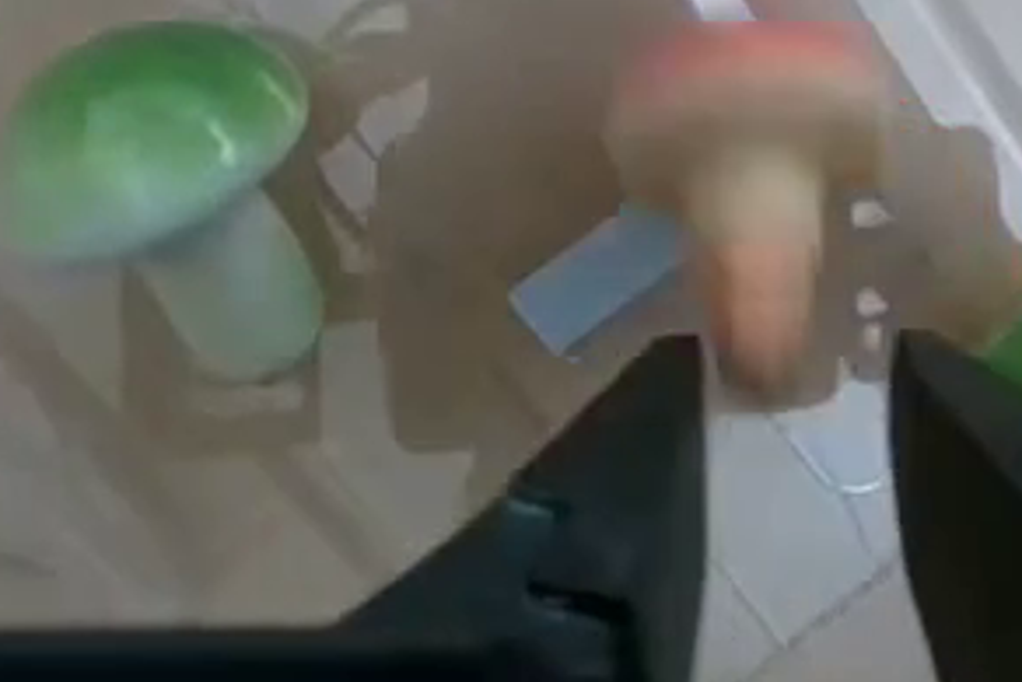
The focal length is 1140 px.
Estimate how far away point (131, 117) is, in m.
0.096
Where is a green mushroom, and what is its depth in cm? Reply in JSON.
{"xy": [159, 120], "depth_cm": 9.7}
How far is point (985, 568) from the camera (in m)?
0.079
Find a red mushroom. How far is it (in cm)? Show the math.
Position in the image: (750, 103)
Edge pixels: (610, 133), (822, 216)
Span in the image = sqrt((822 - 610)^2 + (216 - 133)^2) = 228 px
Physical span: about 2.4 cm
Distance from the camera = focal length * physical span / span in the image = 1140 * 2.4 / 228 = 12.0 cm
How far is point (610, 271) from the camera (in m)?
0.131
